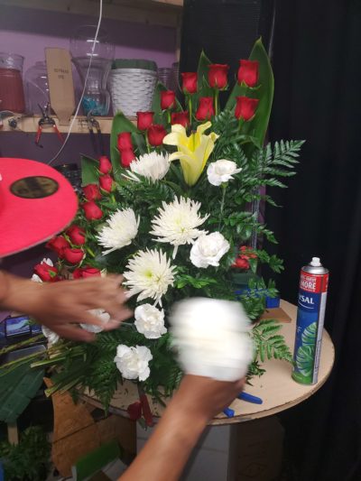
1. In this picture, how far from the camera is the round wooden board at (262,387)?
about 4.0 ft
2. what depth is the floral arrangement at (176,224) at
about 3.6 ft
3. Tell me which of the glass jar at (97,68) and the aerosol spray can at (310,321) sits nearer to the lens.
the aerosol spray can
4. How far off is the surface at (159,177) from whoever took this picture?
about 3.8 ft
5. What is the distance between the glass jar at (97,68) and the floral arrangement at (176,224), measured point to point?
about 3.5 ft
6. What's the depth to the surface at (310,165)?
about 5.7 ft
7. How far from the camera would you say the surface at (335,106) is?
about 5.4 ft
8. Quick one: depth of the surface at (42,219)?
about 3.0 ft
